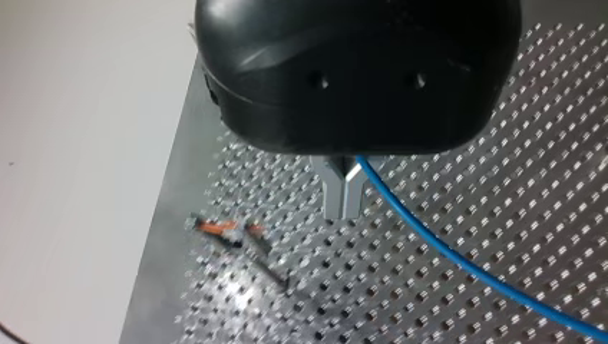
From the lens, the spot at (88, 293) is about 407 millimeters away.
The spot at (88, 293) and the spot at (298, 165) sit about 231 millimeters from each other.
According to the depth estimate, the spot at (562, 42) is 435 millimeters from the camera.
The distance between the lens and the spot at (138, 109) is 495 millimeters.
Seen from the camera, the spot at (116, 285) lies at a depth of 405 millimeters.
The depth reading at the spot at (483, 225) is 375 millimeters.
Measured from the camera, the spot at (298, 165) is 432 millimeters away.
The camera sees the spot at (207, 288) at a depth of 388 millimeters.
